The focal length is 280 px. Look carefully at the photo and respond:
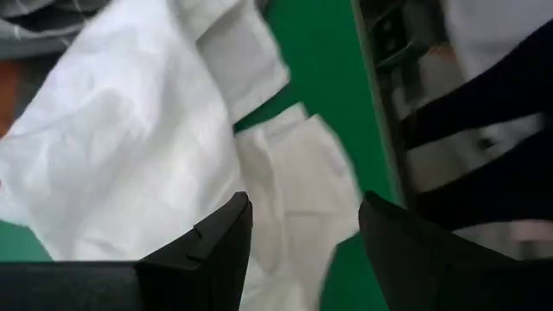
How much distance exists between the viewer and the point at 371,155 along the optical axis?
0.272 m

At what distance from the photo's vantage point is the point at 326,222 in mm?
235

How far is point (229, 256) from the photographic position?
0.072 meters

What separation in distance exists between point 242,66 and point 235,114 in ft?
0.139

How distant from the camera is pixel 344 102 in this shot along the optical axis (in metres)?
0.270

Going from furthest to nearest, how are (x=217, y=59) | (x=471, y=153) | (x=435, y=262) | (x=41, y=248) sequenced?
1. (x=471, y=153)
2. (x=217, y=59)
3. (x=41, y=248)
4. (x=435, y=262)

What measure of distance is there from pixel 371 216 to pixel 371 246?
0.40 inches

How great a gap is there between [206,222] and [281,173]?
0.496 feet

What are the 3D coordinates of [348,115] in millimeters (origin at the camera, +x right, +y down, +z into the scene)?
(67, -42, 270)

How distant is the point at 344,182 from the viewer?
247 mm

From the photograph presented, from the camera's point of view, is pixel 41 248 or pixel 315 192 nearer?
pixel 41 248

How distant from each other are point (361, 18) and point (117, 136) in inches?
10.43

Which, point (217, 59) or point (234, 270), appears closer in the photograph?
point (234, 270)

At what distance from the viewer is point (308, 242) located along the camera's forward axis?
0.228m

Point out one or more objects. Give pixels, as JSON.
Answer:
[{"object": "white towels", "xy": [130, 148]}]

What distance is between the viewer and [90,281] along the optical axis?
0.035 meters

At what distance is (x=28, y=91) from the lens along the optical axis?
7.13 inches

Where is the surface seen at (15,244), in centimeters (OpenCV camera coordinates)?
(-15.9, 5.2, 16.7)
